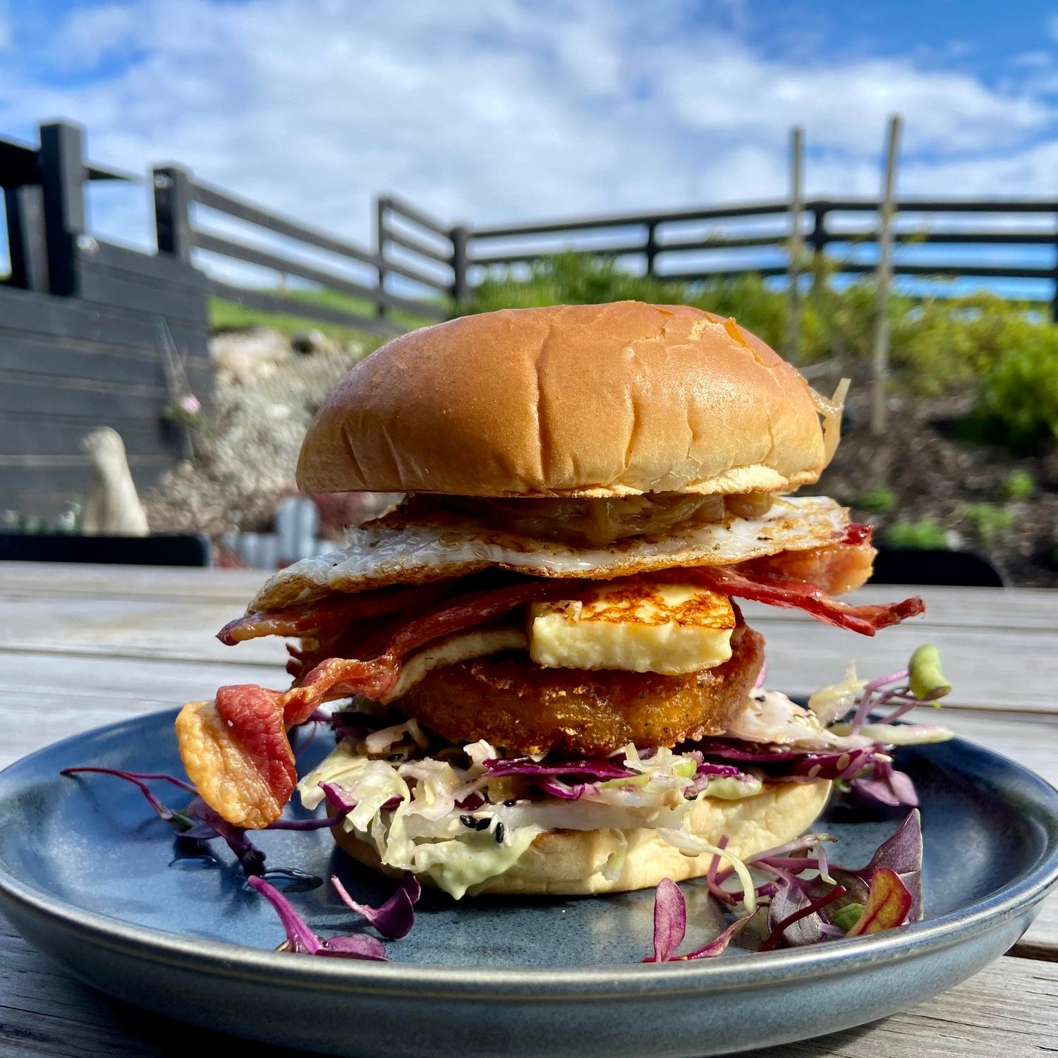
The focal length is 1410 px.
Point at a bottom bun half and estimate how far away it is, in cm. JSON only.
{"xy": [645, 843], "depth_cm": 27.5}
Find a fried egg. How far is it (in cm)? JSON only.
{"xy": [544, 560], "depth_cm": 28.2}
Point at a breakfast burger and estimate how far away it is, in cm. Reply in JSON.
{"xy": [552, 609], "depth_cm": 28.0}
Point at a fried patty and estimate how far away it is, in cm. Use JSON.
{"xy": [582, 702], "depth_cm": 28.4}
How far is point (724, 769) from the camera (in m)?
0.292
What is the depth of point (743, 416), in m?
0.288
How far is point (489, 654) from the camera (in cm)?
29.2
